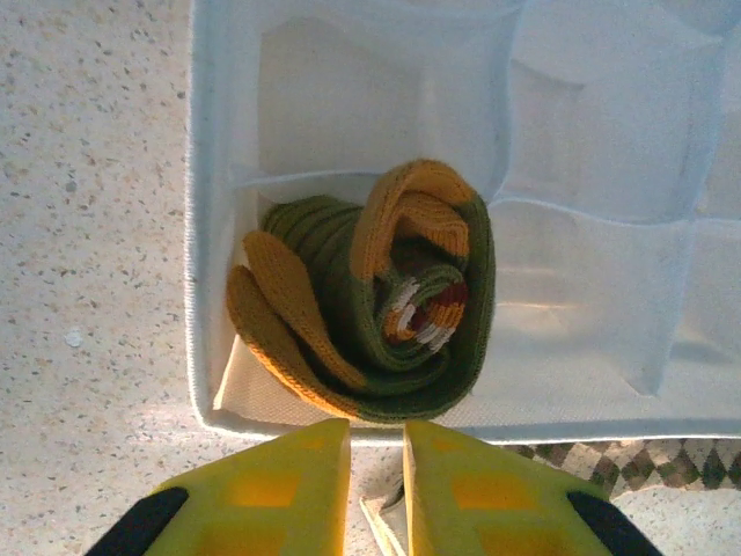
The green sock @ column 371, row 307: still ahead of the fingertips after they advance 8.7 cm in the direction they face? Return JSON.
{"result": false}

